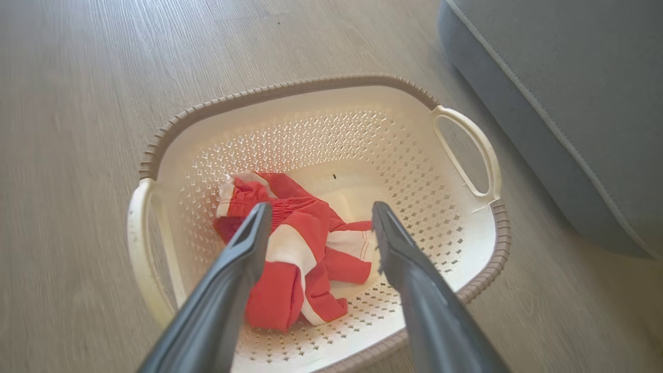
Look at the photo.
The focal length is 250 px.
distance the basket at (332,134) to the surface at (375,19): 0.398 metres
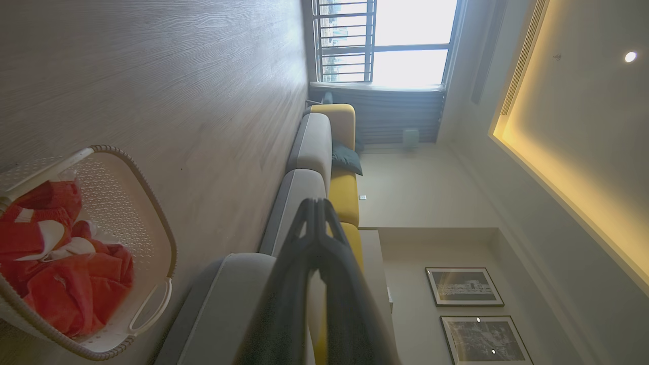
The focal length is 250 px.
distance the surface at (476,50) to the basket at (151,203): 4.098 metres
